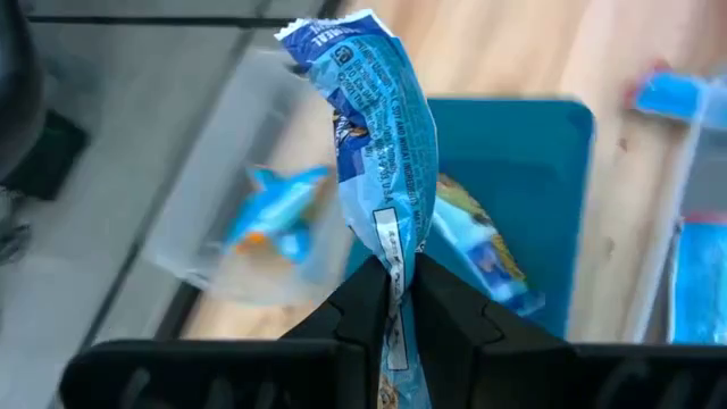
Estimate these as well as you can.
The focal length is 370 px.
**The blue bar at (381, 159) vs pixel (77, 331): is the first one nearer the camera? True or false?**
true

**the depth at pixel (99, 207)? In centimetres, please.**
197.8

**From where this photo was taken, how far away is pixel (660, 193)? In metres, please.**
0.235

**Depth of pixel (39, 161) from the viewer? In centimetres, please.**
211.1

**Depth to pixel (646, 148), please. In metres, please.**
0.247

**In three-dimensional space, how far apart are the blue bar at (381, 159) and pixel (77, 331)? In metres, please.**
2.193

